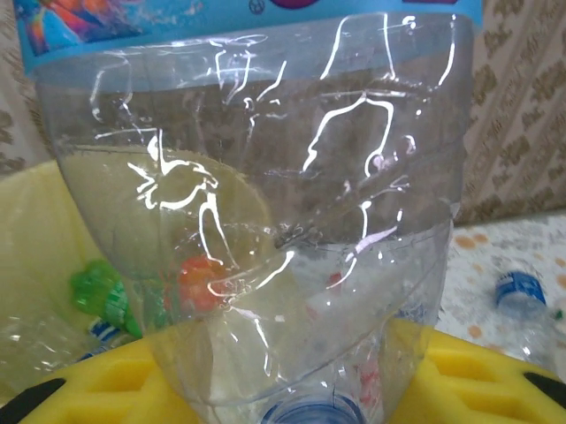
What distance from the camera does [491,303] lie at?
58.2 centimetres

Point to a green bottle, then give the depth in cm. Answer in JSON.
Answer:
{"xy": [102, 296], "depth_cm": 37.0}

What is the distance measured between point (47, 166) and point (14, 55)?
0.159 metres

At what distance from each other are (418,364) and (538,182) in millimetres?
859

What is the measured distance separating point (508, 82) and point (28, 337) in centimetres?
71.9

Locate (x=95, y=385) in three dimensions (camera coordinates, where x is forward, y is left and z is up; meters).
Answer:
(0.065, 0.036, -0.033)

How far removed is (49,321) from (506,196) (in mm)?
832

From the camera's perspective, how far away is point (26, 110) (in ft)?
1.392

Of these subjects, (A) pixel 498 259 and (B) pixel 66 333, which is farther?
(A) pixel 498 259

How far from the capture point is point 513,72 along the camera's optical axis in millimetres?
553

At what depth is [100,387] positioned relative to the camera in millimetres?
66

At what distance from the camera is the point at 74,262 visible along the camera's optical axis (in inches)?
15.35

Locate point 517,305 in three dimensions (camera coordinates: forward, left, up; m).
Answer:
(0.533, -0.362, -0.145)

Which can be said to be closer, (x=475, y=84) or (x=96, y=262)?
(x=96, y=262)

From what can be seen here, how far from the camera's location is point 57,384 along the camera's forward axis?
0.209 feet

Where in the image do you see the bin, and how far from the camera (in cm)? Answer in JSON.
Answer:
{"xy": [35, 247], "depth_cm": 34.6}

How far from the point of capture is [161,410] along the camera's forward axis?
6.1 cm

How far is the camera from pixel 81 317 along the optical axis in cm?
40.8

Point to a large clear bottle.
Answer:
[265,221]

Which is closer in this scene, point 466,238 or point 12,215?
point 12,215
